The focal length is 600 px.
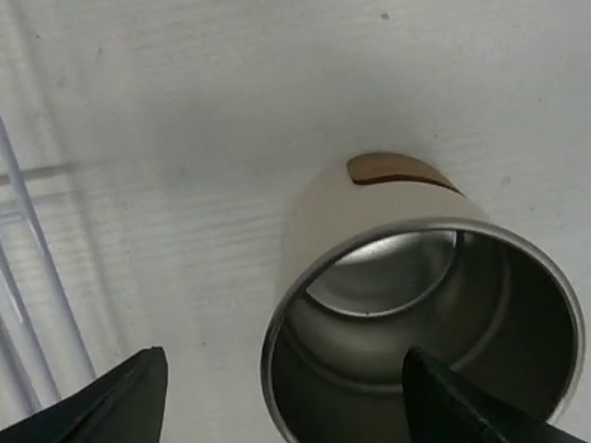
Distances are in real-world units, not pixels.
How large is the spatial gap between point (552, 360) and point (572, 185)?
8.3cm

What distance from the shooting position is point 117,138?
0.657ft

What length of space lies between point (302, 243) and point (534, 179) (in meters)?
0.105

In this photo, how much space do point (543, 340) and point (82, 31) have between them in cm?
16.3

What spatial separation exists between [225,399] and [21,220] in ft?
0.341

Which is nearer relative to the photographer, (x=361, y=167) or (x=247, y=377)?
(x=361, y=167)

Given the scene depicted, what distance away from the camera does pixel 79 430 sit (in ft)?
0.287

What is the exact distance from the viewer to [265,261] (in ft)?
0.713

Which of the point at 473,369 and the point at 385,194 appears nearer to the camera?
the point at 385,194

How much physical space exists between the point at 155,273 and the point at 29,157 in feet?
0.191

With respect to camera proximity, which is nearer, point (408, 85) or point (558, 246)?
point (408, 85)

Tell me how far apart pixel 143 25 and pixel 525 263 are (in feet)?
0.435

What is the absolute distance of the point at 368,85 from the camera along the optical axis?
0.197 metres

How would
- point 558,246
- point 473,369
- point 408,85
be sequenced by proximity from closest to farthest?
point 473,369 → point 408,85 → point 558,246

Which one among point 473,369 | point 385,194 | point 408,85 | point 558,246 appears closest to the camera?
point 385,194

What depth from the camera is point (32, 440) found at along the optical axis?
8.3 cm

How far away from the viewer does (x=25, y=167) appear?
0.203m

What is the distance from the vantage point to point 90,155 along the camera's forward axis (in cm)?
20.2

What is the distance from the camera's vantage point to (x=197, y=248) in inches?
8.46

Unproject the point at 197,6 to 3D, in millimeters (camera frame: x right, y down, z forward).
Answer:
(-30, -65, 187)

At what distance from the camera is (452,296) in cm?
20.7

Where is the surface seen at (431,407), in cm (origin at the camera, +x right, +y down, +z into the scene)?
(2.7, 3.7, 11.5)

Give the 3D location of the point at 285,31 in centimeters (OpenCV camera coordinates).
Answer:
(-0.3, -5.9, 19.0)
